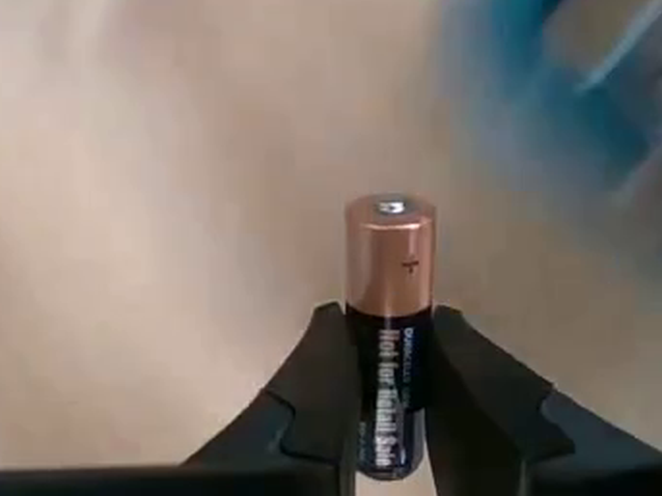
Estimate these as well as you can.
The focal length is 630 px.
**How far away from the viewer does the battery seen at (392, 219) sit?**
8.7 cm

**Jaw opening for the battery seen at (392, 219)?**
1.2 cm

